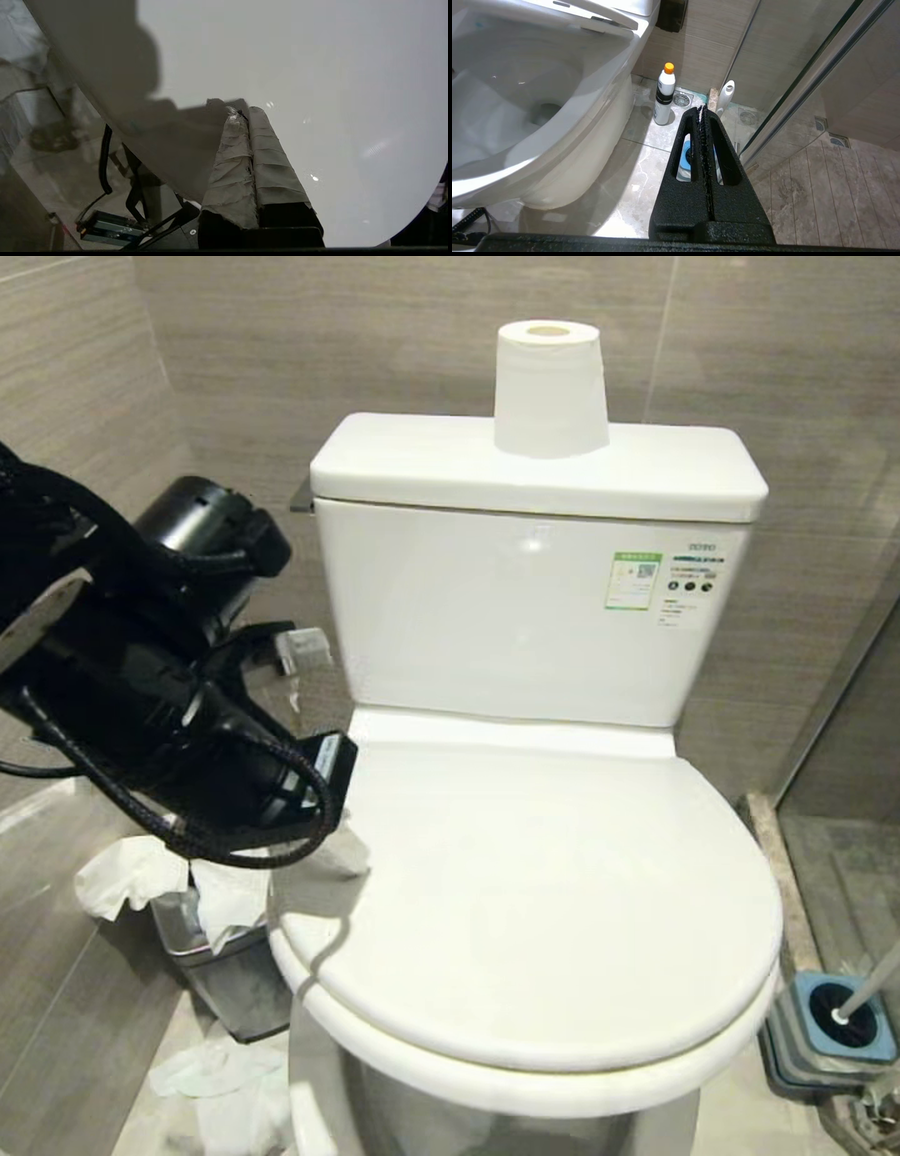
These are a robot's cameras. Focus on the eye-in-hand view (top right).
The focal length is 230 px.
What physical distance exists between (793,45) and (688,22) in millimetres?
379

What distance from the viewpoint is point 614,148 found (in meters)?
0.84

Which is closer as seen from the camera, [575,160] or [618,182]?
[575,160]

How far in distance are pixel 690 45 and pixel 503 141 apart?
703mm

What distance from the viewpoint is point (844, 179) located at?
3.145 ft

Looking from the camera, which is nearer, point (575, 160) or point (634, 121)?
point (575, 160)

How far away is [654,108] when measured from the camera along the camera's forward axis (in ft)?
2.92

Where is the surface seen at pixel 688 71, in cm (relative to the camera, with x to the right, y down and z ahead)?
(4.7, -24.2, 101.5)

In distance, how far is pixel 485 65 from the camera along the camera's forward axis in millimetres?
524

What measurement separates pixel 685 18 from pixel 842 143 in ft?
3.07

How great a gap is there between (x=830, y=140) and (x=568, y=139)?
1146mm

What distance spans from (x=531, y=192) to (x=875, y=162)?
1.38 m

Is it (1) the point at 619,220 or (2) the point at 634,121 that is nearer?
(1) the point at 619,220

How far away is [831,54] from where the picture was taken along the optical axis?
0.26 m

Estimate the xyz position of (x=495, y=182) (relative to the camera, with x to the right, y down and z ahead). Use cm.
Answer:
(-26.2, 8.2, 31.8)

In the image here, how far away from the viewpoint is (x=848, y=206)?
2.899 ft

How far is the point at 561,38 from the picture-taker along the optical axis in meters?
0.53

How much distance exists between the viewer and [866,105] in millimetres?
948

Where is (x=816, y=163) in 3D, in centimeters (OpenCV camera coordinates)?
(59.9, 16.3, 96.8)

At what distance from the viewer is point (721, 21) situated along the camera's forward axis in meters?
0.81

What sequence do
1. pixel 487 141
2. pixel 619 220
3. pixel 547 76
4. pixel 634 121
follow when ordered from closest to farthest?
pixel 487 141 < pixel 547 76 < pixel 619 220 < pixel 634 121

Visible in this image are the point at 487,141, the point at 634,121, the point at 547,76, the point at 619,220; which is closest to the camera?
the point at 487,141

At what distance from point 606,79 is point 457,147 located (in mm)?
326
